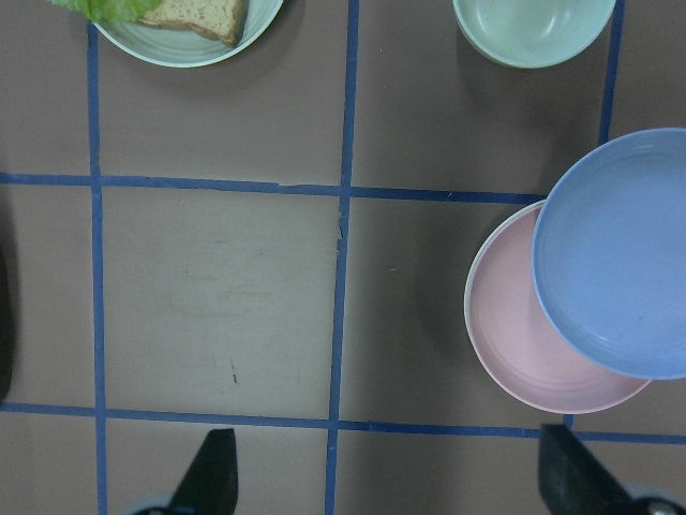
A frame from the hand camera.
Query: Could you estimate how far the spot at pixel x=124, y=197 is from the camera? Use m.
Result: It's roughly 0.486 m from the lens.
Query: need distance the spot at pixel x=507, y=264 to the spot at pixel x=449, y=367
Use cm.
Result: Around 12.0 cm.
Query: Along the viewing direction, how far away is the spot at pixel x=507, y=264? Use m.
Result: The spot at pixel x=507, y=264 sits about 0.481 m away.
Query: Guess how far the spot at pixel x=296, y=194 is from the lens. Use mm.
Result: Depth: 484 mm.
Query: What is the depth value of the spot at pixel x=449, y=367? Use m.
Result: 0.508 m from the camera.
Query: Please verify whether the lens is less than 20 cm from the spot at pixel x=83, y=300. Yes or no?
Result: No
